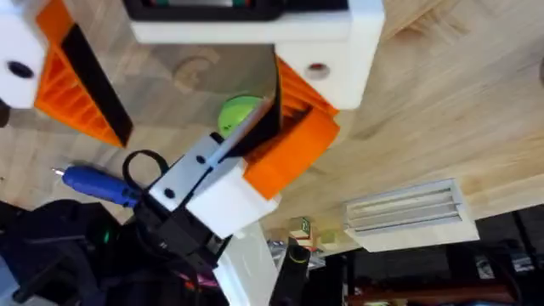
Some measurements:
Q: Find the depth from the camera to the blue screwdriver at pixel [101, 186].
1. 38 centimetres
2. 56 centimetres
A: 2
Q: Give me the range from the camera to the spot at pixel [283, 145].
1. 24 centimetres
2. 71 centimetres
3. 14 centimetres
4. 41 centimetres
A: 3
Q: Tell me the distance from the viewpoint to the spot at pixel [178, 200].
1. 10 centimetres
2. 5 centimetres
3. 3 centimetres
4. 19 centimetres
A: 4
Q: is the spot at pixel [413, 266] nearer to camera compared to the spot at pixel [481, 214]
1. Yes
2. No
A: 2
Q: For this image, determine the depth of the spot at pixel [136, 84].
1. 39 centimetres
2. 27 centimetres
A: 1
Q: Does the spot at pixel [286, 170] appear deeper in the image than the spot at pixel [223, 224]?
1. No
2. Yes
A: 1
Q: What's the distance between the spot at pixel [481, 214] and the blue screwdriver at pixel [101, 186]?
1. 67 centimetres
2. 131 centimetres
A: 1
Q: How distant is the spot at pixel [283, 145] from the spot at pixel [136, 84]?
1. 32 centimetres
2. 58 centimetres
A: 1
